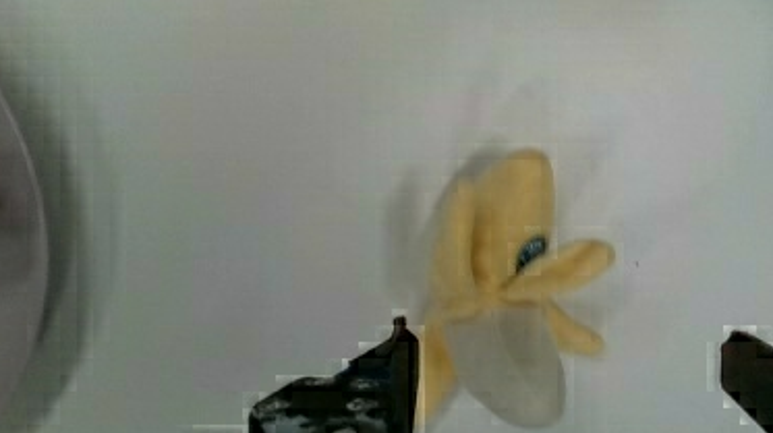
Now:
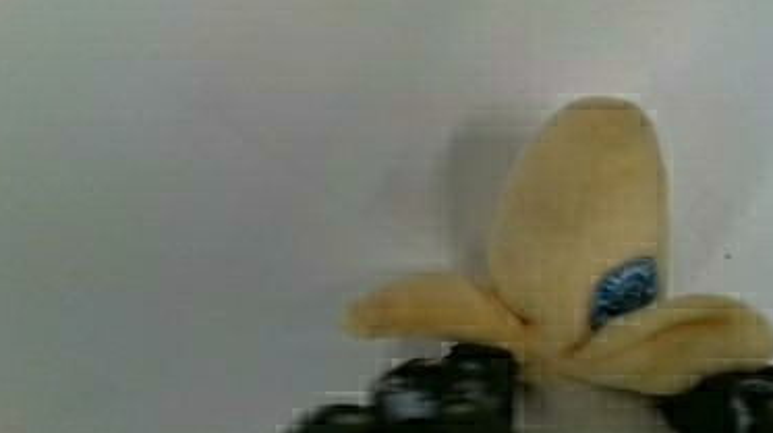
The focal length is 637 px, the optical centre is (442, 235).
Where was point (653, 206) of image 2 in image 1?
[546, 197]
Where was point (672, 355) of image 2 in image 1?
[554, 277]
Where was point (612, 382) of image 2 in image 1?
[523, 294]
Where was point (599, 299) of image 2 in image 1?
[516, 249]
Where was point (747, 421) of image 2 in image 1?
on the gripper
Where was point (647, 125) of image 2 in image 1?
[542, 152]
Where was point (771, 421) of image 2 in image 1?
on the gripper
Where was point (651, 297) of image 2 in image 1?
[547, 248]
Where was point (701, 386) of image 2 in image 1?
on the gripper
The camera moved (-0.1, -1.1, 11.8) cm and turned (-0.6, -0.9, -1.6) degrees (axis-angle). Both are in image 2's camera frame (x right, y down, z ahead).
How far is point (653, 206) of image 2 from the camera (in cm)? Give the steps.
Same point in image 1: (546, 197)
Lens distortion: small
With the camera's turn undone = (546, 197) rotated by (0.6, 0.9, 1.6) degrees = (557, 193)
Shift in x = 557 - 653 = -96 px
Pixels from centre = 557 - 442 = 115 px
Depth = (focal length × move right - pixels from centre × move ahead) / shift = (637 × (-0.1) - 115 × 11.8) / (-96) = (-63.7 - 1357) / (-96) = -1420.7 / (-96) = 14.8 cm
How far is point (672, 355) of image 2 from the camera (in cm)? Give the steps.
Same point in image 1: (554, 277)
Lens distortion: small
With the camera's turn undone = (554, 277) rotated by (0.6, 0.9, 1.6) degrees = (563, 274)
Shift in x = 563 - 672 = -109 px
Pixels from centre = 563 - 442 = 121 px
Depth = (focal length × move right - pixels from centre × move ahead) / shift = (637 × (-0.1) - 121 × 11.8) / (-109) = (-63.7 - 1427.8) / (-109) = -1491.5 / (-109) = 13.7 cm
